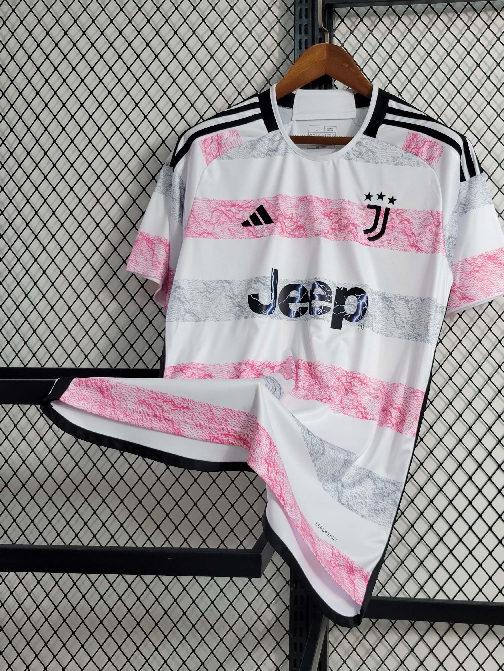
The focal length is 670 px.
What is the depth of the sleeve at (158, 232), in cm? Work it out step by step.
Endpoints: (169, 158), (166, 306)
Real size ≈ 24.0 cm
Size in pixels = √((169 − 166)² + (306 − 158)²) = 148 px
Depth = focal length × real size ÷ size in pixels = 670 × 24.0 ÷ 148 = 108.6 cm
